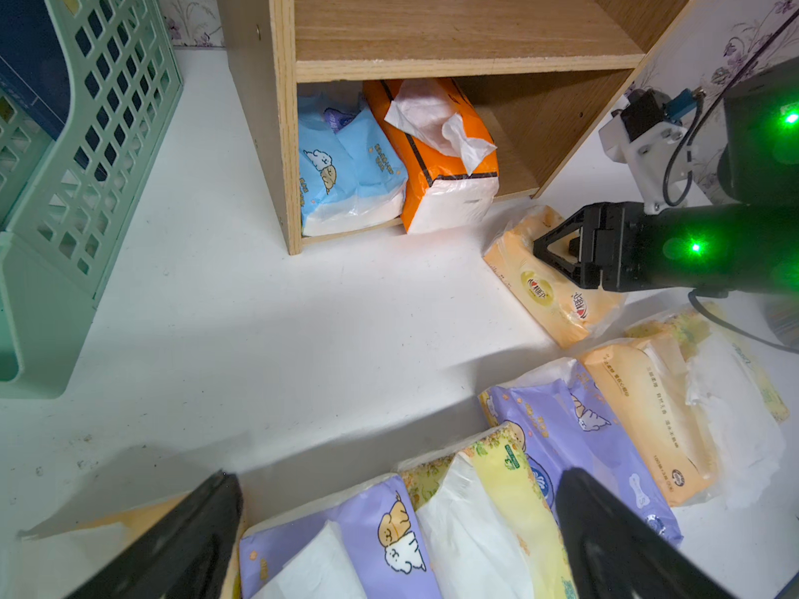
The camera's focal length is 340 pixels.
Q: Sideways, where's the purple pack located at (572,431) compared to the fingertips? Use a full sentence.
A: Centering the tool tip on the purple pack located at (572,431) calls for a sideways translation of 12.9 cm to the right.
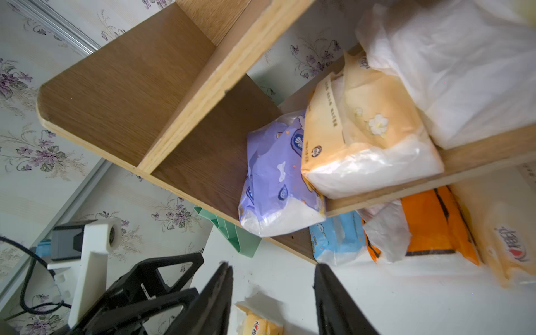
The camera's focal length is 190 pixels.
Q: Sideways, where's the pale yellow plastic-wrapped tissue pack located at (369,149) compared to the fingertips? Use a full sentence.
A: Centering the tool tip on the pale yellow plastic-wrapped tissue pack located at (369,149) calls for a sideways translation of 7.1 cm to the right.
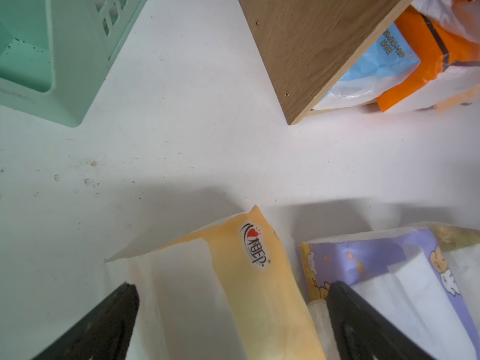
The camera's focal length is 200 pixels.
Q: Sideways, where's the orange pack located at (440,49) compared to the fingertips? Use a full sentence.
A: Centering the tool tip on the orange pack located at (440,49) calls for a sideways translation of 18.9 cm to the right.
